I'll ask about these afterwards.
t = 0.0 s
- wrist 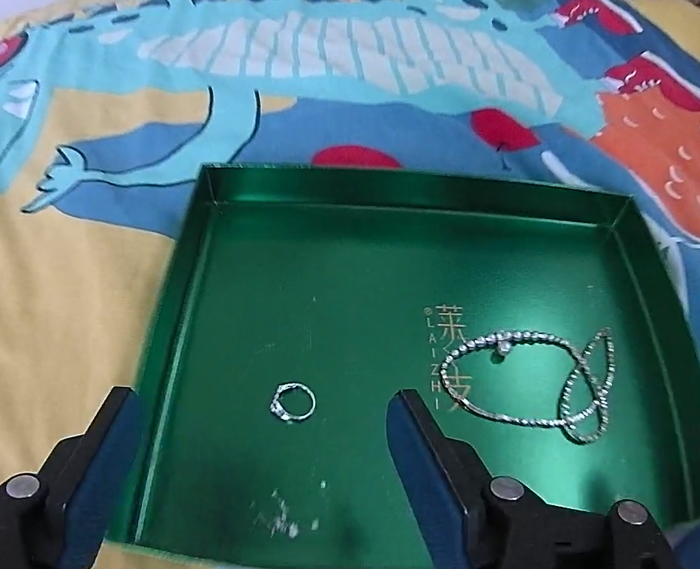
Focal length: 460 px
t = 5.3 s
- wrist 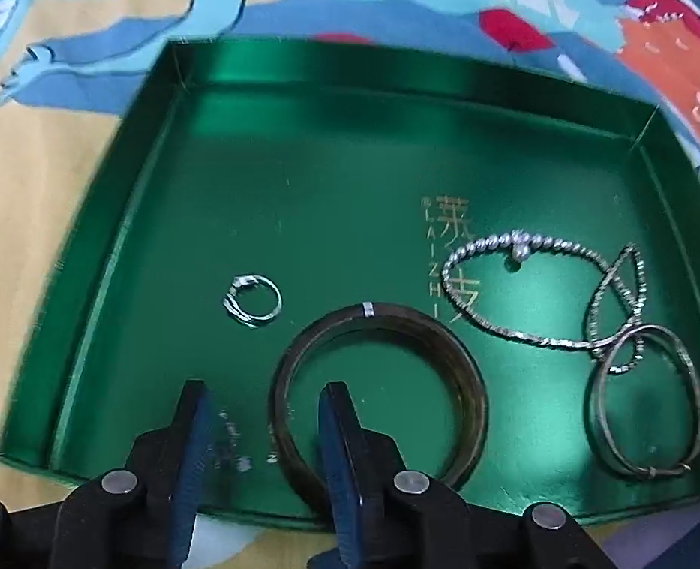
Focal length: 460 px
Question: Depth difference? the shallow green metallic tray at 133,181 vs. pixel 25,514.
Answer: 12.5 cm

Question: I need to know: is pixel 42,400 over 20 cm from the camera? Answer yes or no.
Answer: No

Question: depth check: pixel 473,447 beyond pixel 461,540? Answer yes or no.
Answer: Yes

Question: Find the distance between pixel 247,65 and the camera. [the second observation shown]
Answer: 22.6 cm

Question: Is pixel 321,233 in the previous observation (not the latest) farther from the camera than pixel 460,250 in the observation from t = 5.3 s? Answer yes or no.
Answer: Yes

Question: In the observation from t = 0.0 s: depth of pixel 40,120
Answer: 35.4 cm

